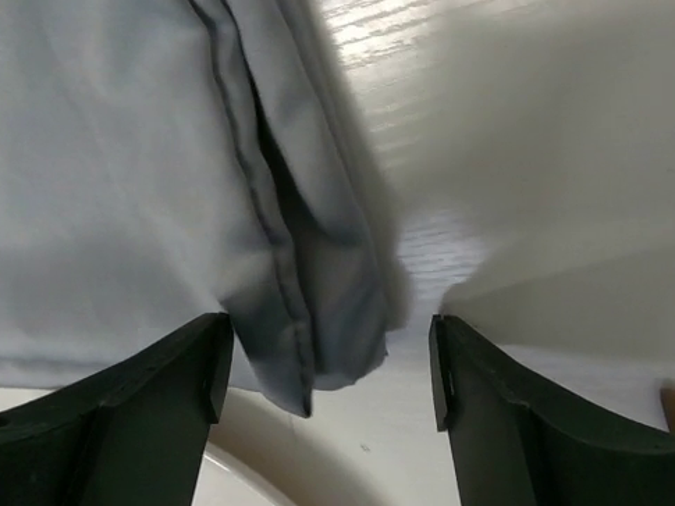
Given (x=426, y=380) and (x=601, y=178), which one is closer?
(x=601, y=178)

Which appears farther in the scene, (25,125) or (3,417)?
(25,125)

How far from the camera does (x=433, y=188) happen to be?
5.12 inches

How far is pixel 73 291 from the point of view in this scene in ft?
0.635

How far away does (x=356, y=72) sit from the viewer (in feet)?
0.407

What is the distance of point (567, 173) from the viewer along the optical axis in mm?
115

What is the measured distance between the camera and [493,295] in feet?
0.451

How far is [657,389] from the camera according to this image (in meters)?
0.131

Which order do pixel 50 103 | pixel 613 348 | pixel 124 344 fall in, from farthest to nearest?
pixel 124 344 → pixel 50 103 → pixel 613 348

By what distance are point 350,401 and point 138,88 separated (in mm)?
114

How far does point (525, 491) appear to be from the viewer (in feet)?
0.247

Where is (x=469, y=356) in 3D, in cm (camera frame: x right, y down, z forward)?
(2.7, 2.1, 11.1)

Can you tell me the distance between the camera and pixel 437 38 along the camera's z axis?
0.371 ft

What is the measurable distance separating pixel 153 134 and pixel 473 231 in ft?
0.276

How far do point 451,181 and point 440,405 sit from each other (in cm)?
5.8

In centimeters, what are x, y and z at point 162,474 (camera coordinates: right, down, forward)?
(-3.4, 4.3, 10.6)

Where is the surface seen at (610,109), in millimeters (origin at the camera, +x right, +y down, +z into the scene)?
(54, -28, 106)

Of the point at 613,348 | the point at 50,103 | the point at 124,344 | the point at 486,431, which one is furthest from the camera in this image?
the point at 124,344

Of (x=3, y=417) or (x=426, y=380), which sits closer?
(x=3, y=417)

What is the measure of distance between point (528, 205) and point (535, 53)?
0.108ft

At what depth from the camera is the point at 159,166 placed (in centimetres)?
14.5

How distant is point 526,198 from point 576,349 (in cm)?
4.3

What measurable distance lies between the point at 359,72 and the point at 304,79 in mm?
13
